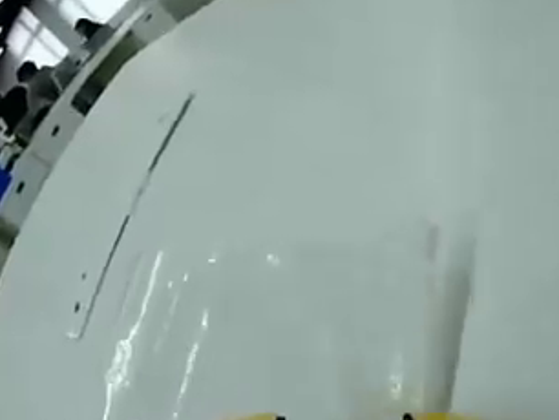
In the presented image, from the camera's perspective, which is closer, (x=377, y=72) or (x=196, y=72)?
(x=377, y=72)

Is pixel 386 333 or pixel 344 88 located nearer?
pixel 386 333

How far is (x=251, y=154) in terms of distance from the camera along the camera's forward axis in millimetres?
286

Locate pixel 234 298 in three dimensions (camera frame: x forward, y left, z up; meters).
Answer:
(0.212, 0.026, -0.049)

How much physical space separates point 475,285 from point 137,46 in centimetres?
322.2

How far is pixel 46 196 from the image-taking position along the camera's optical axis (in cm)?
73.5

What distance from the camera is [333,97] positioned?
10.45 inches

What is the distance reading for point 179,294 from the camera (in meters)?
0.244

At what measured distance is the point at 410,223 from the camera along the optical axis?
0.559 ft

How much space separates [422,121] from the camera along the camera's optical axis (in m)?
0.202

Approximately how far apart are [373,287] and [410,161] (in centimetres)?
7.1

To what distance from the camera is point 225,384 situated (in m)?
0.182

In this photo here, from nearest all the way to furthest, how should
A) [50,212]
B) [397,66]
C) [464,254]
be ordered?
1. [464,254]
2. [397,66]
3. [50,212]

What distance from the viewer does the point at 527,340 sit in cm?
11.1

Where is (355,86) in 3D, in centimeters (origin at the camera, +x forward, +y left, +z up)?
(25.8, -5.1, 8.7)

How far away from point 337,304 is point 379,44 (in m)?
0.207

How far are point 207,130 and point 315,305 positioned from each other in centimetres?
23.5

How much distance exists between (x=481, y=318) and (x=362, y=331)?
50mm

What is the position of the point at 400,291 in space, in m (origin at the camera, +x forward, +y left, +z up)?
(0.155, -0.051, -0.034)

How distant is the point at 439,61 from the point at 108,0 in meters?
5.607

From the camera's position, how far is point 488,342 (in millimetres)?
120

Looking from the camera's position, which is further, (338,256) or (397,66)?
(397,66)

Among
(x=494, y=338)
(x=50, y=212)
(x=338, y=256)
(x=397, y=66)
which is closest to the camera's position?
(x=494, y=338)
